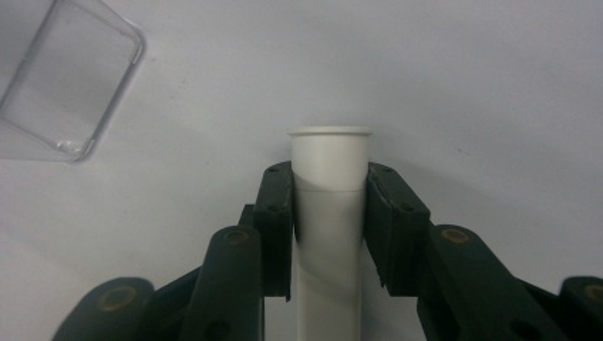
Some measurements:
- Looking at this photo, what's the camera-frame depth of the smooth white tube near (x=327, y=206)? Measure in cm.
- 8.9 cm.
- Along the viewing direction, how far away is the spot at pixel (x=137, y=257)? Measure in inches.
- 4.9 in.
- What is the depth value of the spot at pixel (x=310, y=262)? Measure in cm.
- 9.1 cm.
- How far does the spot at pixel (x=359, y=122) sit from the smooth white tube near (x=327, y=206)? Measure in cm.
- 4.3 cm.
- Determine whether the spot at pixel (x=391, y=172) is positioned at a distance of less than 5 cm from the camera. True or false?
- False.
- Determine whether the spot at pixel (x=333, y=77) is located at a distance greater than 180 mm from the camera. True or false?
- False.
